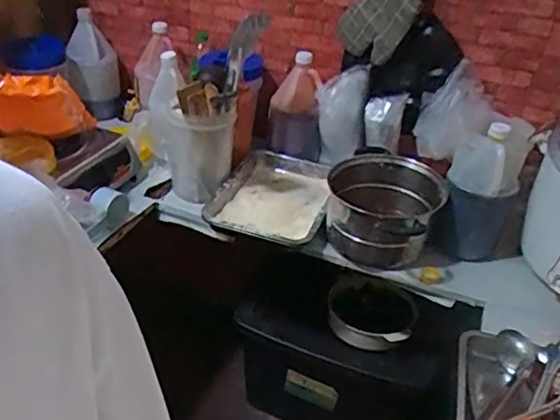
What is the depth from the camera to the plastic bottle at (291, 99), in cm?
151.1
